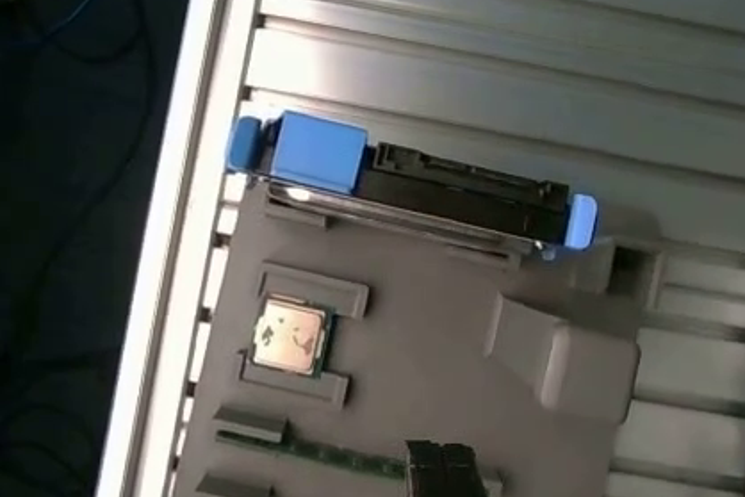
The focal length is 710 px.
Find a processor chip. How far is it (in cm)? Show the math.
Location: (293, 326)
Endpoints: (255, 327), (324, 343)
Apparent span = sqrt((324 - 255)**2 + (343 - 327)**2) = 71 px
True span ~ 3.5 cm
Depth = focal length * true span / apparent span = 710 * 3.5 / 71 = 35.0 cm
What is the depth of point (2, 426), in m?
1.160
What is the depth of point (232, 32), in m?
0.374
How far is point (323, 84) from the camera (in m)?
0.375
